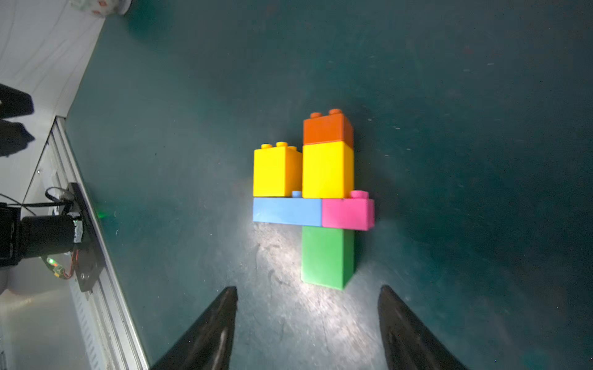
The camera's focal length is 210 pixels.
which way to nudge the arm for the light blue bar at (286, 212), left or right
Left

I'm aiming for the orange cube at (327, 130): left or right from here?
Right

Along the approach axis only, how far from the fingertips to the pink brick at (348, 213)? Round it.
6 cm

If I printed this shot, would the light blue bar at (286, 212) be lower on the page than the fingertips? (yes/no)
No

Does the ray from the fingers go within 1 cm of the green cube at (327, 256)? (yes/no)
No

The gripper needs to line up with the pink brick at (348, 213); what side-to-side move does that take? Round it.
Right by 3 cm

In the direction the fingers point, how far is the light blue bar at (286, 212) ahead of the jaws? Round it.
7 cm

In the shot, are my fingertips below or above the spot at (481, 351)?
Above

